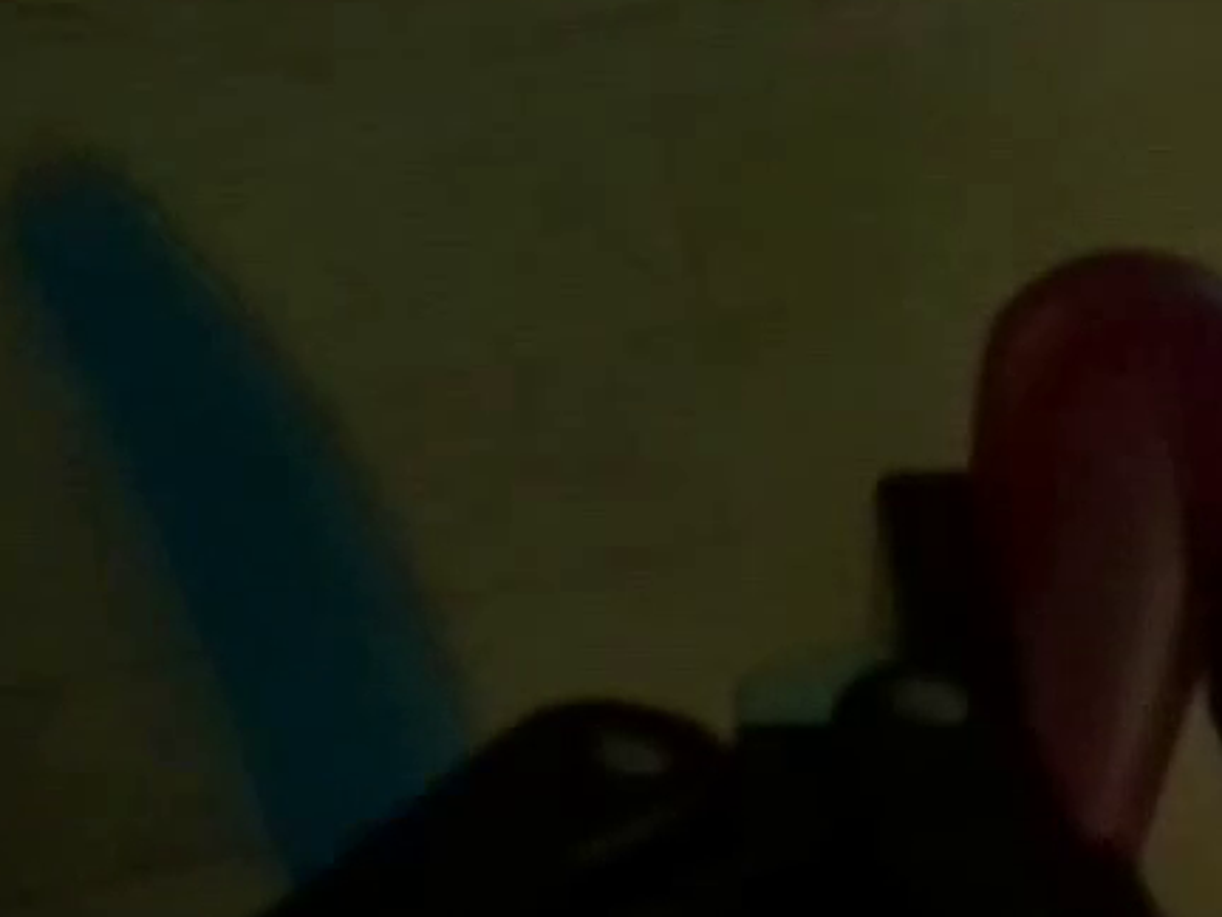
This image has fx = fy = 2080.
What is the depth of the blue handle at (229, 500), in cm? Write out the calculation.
Physical size: about 2.1 cm
Edge pixels: (150, 535), (341, 451)
Size in the image = sqrt((341 - 150)^2 + (535 - 451)^2) = 209 px
Depth = focal length * physical size / size in the image = 2080 * 2.1 / 209 = 20.9 cm
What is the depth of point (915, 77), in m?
0.20
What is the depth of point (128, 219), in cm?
19.5
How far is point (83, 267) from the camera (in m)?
0.20
